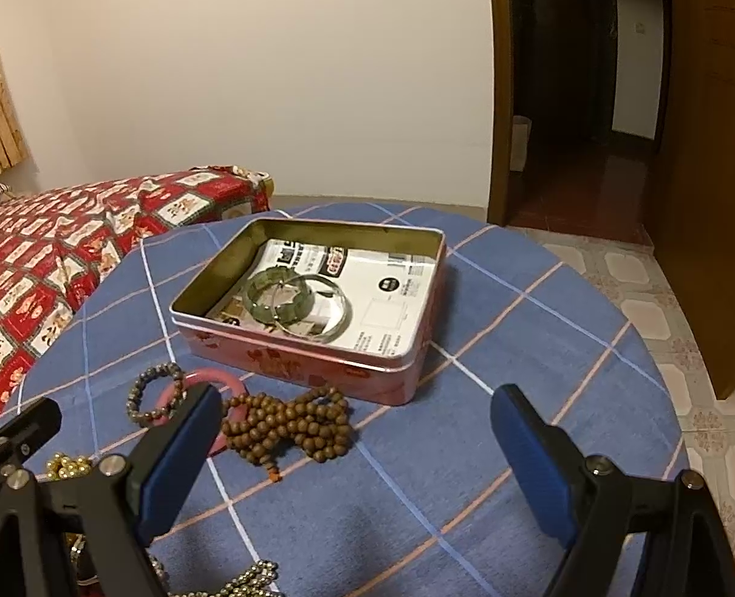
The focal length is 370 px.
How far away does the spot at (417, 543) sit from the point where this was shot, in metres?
It's 0.168 metres away.
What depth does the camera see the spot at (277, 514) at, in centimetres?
Somewhere near 18.7 centimetres.
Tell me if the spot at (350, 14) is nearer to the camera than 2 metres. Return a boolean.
True
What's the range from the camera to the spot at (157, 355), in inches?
11.4 inches.
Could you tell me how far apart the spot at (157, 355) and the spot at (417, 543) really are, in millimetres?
Just about 259 millimetres.
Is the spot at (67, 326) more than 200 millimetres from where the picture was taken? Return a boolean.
True
